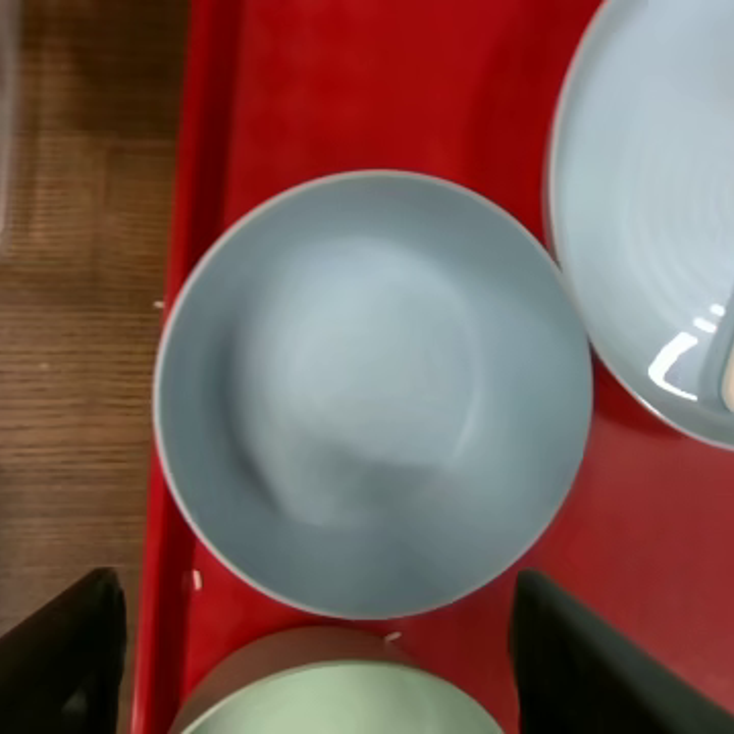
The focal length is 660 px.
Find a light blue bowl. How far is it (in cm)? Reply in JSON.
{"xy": [374, 398], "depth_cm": 22.3}
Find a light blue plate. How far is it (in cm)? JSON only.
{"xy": [677, 129], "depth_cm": 23.1}
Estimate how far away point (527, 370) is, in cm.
20.5
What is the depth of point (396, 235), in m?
0.21
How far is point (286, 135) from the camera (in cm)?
21.0
